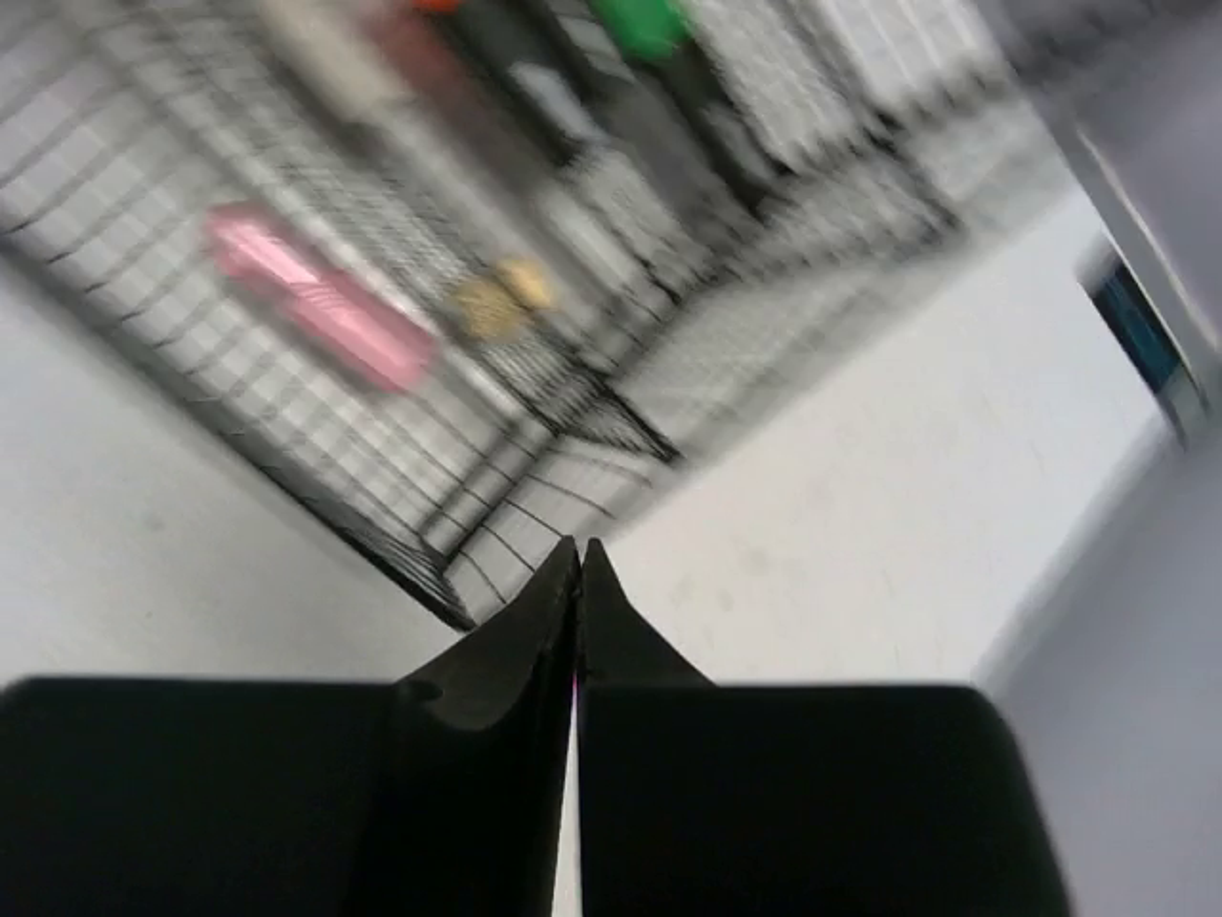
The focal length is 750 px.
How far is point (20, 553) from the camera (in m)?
0.27
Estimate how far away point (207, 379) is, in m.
0.29
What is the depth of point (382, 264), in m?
0.30
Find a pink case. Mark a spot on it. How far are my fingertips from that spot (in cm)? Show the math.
Where the fingertips would meet: at (579, 553), depth ≈ 14.9 cm
Pink case: at (358, 325), depth ≈ 29.8 cm
Forward = object depth − fingertip depth = 29.8 − 14.9 = 14.9 cm
Right of the fingertips ≈ -9.5 cm
Down from the fingertips ≈ -7.4 cm
Total distance = √(forward² + right² + down²) = √(14.9² + (-9.5)² + (-7.4)²) = 19.2 cm
